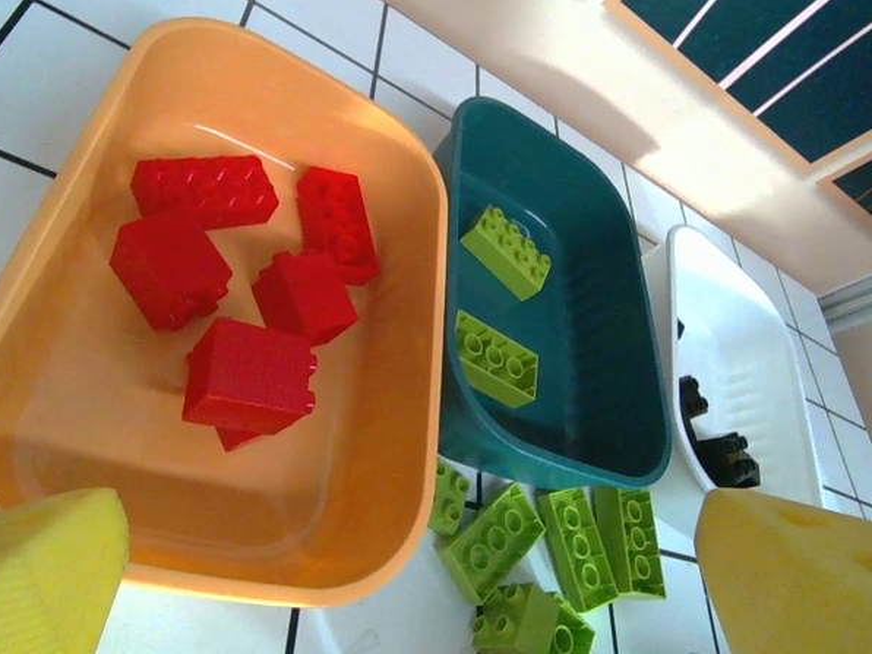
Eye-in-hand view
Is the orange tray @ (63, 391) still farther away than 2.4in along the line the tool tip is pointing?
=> yes
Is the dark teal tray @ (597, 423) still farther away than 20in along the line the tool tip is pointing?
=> no
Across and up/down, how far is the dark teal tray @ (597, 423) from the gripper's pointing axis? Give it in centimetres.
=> Shift 12.3cm to the right and 15.9cm down.
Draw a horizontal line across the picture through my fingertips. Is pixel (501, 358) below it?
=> No.
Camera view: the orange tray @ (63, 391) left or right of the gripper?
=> Left.
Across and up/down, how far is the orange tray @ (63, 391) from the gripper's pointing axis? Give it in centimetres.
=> Move the gripper 13.4cm to the left and 5.8cm down.
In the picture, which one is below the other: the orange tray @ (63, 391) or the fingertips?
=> The fingertips appear below the orange tray @ (63, 391) in the picture.
